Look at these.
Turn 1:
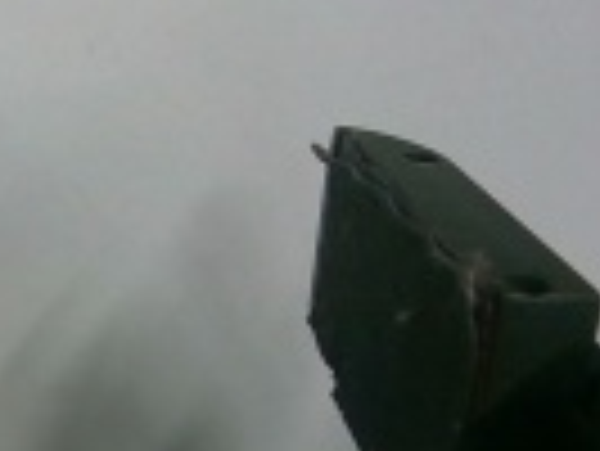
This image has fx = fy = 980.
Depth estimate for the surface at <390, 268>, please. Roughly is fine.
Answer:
0.09 metres
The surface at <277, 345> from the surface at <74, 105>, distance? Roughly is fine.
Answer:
0.05 metres
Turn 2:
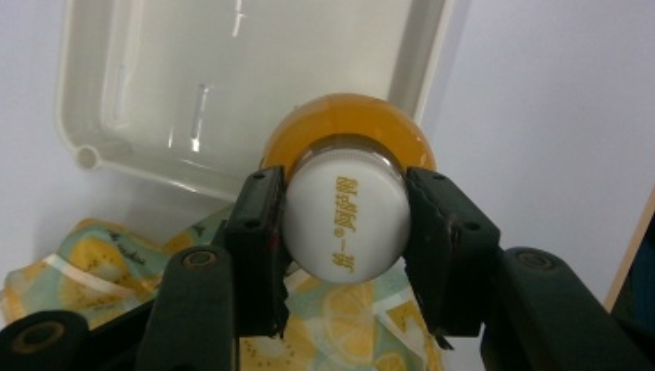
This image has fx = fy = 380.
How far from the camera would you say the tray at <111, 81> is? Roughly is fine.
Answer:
0.25 metres
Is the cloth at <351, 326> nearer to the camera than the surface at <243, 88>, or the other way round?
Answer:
the cloth at <351, 326>
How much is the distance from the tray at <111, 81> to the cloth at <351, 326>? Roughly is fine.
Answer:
0.22 metres
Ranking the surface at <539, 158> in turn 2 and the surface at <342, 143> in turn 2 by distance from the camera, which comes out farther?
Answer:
the surface at <539, 158> in turn 2
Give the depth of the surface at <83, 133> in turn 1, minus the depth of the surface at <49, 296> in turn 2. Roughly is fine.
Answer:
-0.07 metres
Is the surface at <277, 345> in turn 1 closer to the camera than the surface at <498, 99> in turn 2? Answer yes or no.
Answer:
yes
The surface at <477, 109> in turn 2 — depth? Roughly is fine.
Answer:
0.24 metres
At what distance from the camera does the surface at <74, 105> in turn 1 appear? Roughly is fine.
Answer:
0.14 metres
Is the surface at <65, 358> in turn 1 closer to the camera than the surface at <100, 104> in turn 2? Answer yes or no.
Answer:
yes
